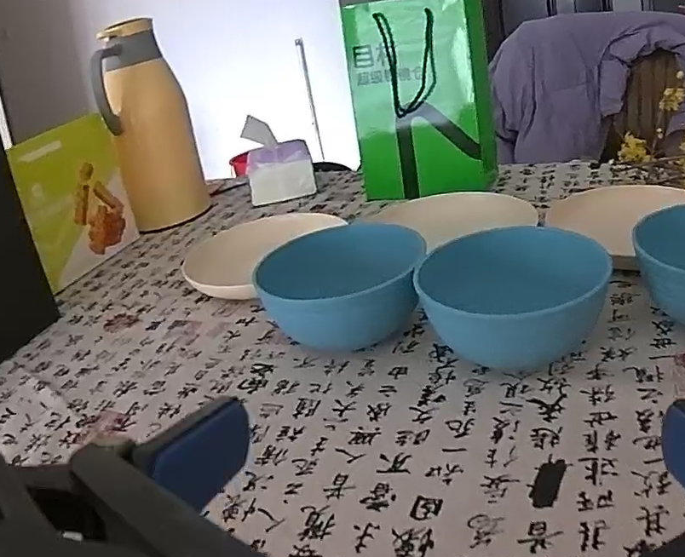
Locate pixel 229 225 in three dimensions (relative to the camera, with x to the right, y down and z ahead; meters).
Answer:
(-0.169, -0.077, 0.930)

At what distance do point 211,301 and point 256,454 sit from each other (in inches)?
11.12

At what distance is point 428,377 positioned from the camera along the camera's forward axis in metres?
0.494

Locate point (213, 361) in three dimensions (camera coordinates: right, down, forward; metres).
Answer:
(-0.122, 0.077, 0.582)

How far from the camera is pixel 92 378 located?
59.1cm

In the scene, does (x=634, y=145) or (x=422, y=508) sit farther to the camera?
(x=634, y=145)

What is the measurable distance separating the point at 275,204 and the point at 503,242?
0.503 meters

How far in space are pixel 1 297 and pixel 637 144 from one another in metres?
0.786

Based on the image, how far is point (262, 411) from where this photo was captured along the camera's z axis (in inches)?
19.60

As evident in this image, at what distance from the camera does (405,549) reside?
1.125ft

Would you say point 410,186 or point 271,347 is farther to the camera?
point 410,186

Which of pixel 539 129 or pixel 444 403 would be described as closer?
pixel 444 403

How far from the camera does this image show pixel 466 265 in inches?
20.99

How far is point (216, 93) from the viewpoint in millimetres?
3533

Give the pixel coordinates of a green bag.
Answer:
(423, 94)

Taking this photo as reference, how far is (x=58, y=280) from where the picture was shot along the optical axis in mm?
813

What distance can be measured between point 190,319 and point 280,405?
211mm

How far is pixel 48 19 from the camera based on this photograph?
3816mm
